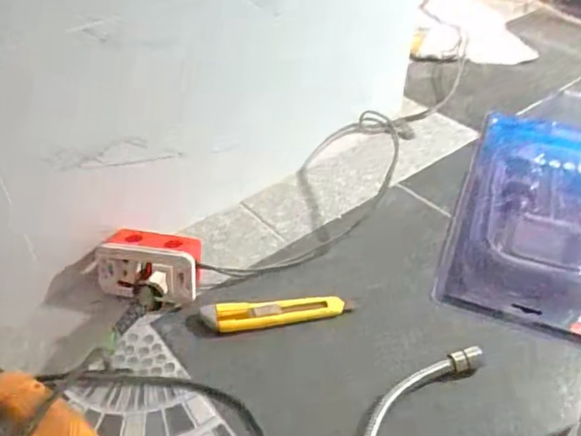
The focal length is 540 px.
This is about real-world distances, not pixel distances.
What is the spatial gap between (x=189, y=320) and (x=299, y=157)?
334mm

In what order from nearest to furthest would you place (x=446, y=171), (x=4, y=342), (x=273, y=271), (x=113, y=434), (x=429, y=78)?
(x=113, y=434) < (x=4, y=342) < (x=273, y=271) < (x=446, y=171) < (x=429, y=78)

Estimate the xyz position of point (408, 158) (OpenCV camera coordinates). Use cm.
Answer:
(17.4, -8.8, 81.0)

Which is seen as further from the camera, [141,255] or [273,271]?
[273,271]

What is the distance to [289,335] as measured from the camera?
566 millimetres

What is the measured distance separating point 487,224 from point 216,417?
39.4 cm

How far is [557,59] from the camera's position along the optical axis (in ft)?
3.505

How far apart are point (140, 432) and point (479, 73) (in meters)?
0.867

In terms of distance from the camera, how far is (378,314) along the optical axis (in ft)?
1.937

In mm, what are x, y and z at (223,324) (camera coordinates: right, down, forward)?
(-71, 113, 567)

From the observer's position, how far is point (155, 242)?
1.903ft

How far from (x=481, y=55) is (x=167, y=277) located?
2.754 feet

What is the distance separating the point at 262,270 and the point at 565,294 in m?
0.325

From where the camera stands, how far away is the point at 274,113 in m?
0.746

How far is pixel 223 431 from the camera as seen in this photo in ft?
1.587

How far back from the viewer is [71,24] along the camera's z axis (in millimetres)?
536

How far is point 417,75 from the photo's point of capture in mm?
1019

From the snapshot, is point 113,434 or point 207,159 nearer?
point 113,434

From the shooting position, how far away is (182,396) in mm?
512

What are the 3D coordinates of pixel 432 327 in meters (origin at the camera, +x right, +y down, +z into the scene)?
(0.151, 0.116, 0.583)

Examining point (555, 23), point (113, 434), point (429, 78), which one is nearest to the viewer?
point (113, 434)

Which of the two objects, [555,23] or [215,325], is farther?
[555,23]

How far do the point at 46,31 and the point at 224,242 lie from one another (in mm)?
310
